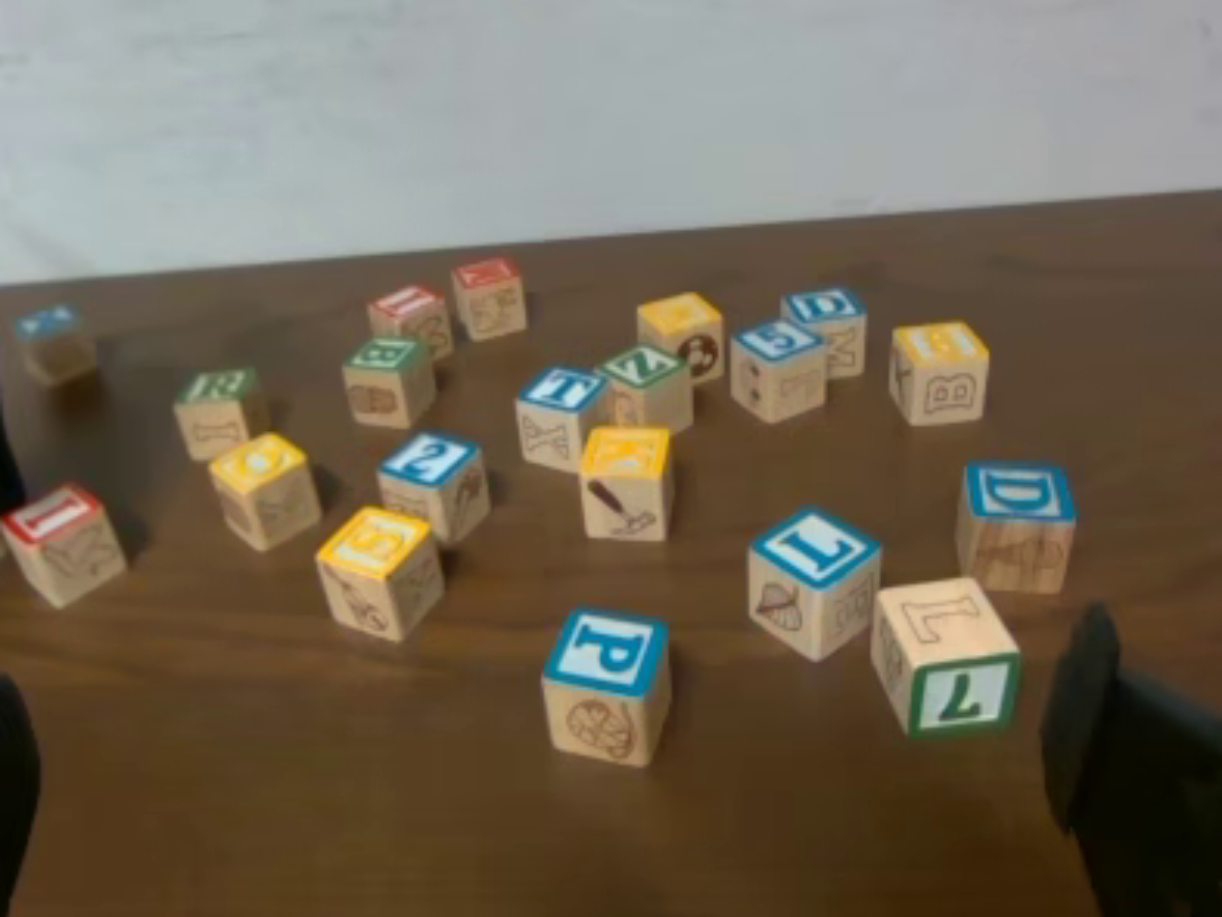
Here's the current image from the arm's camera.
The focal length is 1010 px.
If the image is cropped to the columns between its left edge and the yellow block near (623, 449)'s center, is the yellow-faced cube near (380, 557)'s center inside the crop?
yes
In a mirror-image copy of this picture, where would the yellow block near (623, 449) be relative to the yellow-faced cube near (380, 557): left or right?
left
